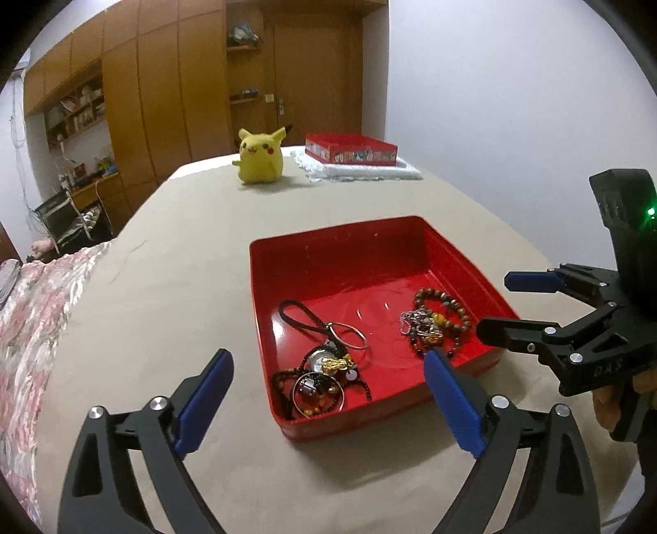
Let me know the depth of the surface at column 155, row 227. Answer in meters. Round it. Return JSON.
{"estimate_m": 0.48}
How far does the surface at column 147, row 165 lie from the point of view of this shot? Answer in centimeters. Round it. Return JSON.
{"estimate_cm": 157}
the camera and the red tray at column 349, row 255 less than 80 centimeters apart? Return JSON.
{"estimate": true}
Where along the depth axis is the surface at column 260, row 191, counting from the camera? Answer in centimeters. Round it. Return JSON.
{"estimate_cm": 60}
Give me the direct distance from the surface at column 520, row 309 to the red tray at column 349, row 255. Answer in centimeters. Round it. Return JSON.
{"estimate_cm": 28}
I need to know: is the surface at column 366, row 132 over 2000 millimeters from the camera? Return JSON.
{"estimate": true}
